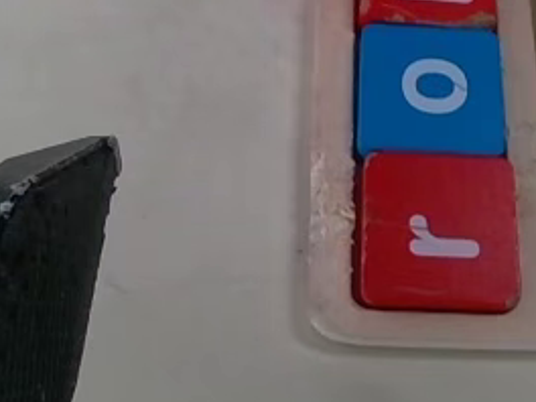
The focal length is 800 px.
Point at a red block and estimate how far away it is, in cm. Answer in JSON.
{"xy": [435, 222], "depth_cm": 15.6}
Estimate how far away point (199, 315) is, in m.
0.155
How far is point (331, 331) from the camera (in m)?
0.154
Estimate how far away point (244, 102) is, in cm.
17.5
